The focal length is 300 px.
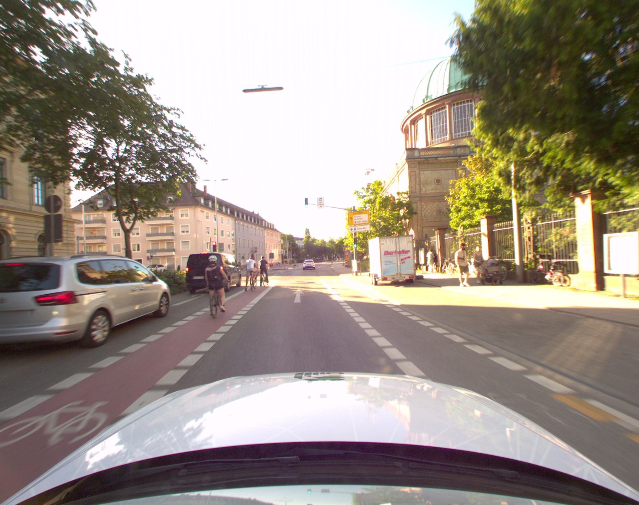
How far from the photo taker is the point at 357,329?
6.72 meters

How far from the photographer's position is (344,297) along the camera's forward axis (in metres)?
12.4

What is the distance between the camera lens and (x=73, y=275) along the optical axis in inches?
200

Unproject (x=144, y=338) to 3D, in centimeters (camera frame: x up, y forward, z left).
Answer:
(-172, 607, 356)

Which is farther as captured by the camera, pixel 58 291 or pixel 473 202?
pixel 473 202

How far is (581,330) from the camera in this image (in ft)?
19.4

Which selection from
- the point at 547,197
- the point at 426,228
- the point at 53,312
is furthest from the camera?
the point at 426,228

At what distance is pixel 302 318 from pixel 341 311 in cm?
155

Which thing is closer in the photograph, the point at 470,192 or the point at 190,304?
the point at 190,304

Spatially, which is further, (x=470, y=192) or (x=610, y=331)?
(x=470, y=192)

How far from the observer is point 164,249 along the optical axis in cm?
5014

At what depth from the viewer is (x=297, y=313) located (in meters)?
8.77

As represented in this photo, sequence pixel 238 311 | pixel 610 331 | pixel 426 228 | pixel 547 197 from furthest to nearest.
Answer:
pixel 426 228 > pixel 547 197 > pixel 238 311 > pixel 610 331

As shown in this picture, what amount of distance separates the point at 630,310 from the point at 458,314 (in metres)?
3.67

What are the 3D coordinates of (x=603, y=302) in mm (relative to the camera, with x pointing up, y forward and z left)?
(-1331, 8294, -7636)

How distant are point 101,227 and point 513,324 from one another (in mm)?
60613

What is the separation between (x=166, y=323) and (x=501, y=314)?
8.42 meters

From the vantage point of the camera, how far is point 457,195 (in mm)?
22958

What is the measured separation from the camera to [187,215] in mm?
51270

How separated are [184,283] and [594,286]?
17.5 metres

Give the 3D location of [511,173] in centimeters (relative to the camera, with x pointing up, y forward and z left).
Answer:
(286, 1138, -707)

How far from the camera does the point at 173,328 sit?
6.94m

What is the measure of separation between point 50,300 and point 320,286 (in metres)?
13.6
